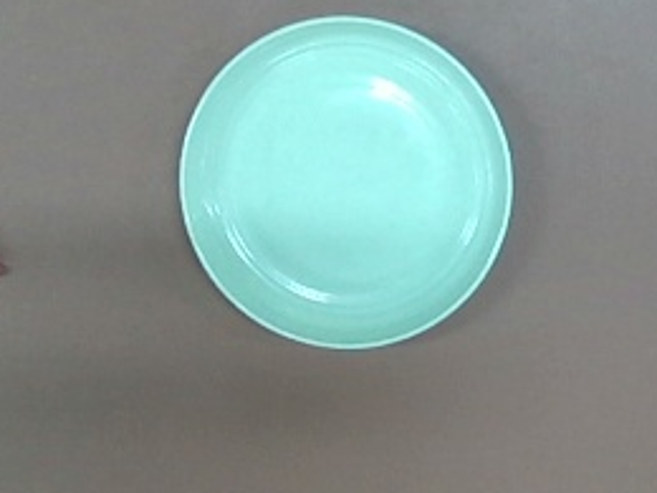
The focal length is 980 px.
The camera sees pixel x=109, y=403 at a depth of 0.650 m.
From the lens, pixel x=84, y=438 is about 0.655 m away.
The picture puts pixel x=428, y=49 at a depth of 0.572 m.
